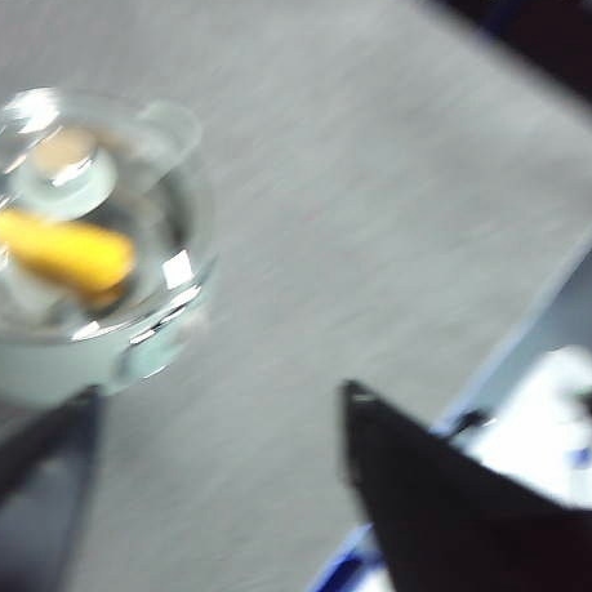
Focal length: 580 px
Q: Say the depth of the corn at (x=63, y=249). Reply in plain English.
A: The depth of the corn at (x=63, y=249) is 49.1cm.
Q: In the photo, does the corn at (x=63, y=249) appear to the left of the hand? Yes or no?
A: Yes
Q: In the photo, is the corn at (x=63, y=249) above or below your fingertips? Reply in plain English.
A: In the photo, the corn at (x=63, y=249) is above the fingertips.
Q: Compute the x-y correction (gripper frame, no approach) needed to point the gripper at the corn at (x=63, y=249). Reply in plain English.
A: It's 13.2cm to the left and 7.4cm down in the gripper's frame.
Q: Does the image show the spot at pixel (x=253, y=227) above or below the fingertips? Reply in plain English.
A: The spot at pixel (x=253, y=227) appears above the fingertips in the image.
